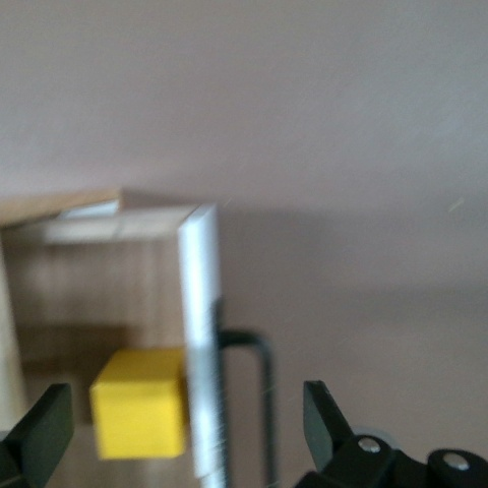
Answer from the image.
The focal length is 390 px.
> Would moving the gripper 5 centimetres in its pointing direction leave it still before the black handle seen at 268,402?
yes
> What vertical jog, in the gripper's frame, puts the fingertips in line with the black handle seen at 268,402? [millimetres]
down: 63 millimetres
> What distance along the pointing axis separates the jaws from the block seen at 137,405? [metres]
0.072 metres
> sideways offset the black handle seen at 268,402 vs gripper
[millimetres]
right: 50 millimetres
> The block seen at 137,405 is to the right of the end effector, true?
no
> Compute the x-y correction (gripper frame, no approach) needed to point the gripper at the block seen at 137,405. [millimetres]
left: 35 millimetres and down: 47 millimetres
